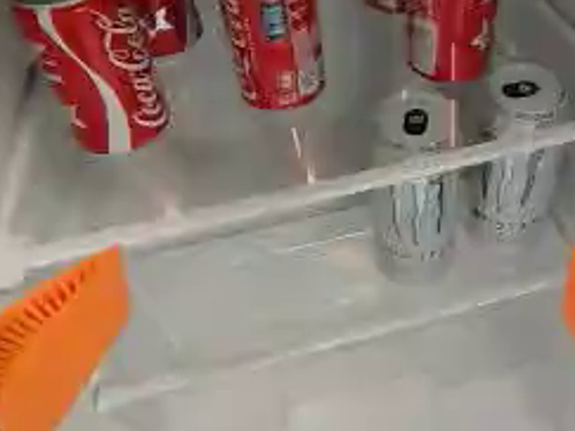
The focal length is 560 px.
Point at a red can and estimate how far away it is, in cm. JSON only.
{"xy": [72, 13], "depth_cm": 27.7}
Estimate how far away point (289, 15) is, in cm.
31.9
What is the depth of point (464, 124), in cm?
38.4
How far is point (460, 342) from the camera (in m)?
0.612
